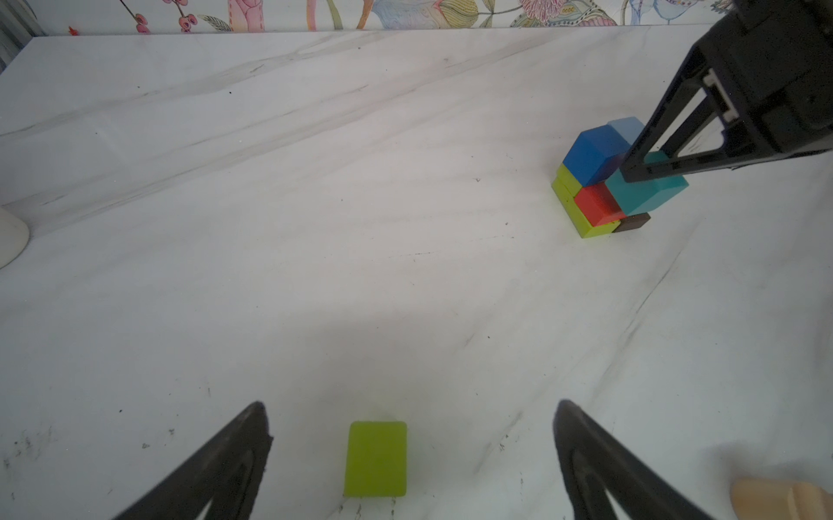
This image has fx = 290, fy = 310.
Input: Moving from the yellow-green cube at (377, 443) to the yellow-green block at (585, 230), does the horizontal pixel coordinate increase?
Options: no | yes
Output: yes
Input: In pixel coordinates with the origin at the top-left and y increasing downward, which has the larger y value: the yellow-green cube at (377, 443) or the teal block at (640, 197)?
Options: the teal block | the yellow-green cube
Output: the yellow-green cube
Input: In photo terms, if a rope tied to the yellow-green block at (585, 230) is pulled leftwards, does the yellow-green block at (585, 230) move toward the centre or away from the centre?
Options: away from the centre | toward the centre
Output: toward the centre
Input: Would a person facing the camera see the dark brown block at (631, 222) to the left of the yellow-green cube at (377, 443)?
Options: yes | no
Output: yes
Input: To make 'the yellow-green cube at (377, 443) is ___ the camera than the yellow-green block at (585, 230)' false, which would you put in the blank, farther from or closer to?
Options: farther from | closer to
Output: farther from
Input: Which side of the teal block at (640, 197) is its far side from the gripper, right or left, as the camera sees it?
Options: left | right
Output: right
